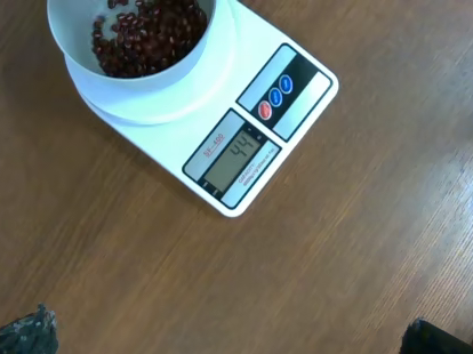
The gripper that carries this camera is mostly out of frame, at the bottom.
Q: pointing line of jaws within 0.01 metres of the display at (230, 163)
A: Nope
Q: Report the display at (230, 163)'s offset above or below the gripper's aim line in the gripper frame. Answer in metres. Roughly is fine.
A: 0.03 metres down
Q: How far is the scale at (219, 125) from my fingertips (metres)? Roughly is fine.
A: 0.24 metres
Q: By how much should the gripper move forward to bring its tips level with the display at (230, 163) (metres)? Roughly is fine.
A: 0.22 metres
